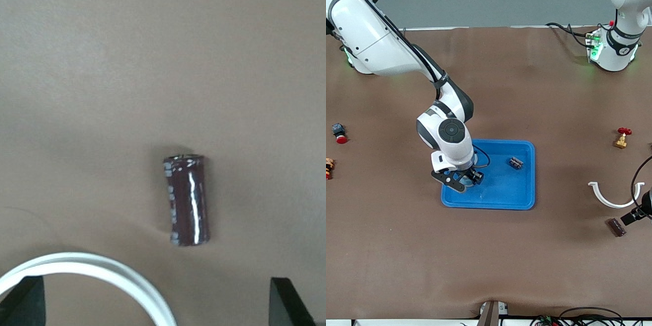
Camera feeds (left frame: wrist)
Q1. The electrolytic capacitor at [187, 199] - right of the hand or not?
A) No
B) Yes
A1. B

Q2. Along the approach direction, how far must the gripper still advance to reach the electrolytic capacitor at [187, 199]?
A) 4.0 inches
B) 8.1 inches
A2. A

